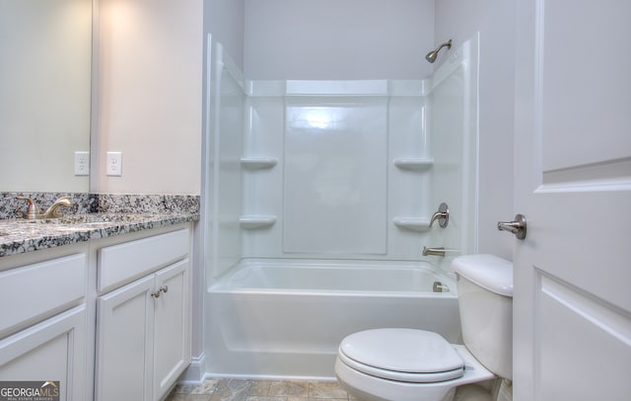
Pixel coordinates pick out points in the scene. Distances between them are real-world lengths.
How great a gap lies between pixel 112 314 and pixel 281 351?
89cm

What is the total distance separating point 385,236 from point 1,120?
2.12m

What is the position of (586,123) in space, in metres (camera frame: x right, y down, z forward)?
(0.47, -0.13, 0.52)

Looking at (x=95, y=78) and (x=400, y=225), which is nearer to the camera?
(x=95, y=78)

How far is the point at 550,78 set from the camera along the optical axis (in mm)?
637

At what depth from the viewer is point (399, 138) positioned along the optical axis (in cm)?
227

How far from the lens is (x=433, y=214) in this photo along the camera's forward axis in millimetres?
2096

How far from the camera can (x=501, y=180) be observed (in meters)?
1.33

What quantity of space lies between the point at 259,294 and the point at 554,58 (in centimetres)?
145

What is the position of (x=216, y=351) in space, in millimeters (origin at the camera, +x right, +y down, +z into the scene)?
(-518, 786, 1581)

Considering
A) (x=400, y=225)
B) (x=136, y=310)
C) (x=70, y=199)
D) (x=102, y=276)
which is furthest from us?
(x=400, y=225)

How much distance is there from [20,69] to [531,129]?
1800mm

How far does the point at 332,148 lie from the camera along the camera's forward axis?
229cm

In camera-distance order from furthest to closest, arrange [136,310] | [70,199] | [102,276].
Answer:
1. [70,199]
2. [136,310]
3. [102,276]

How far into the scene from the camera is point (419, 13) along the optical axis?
225cm

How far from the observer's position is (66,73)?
140cm

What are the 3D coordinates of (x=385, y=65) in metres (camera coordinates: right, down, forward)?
(0.53, -1.02, 2.29)

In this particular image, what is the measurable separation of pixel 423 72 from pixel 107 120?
208cm

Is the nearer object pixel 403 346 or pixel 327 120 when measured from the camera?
pixel 403 346

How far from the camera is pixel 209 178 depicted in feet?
5.20

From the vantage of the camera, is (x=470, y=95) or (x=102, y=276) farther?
(x=470, y=95)

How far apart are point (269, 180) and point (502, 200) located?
1.53 meters

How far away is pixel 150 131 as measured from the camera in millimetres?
1521
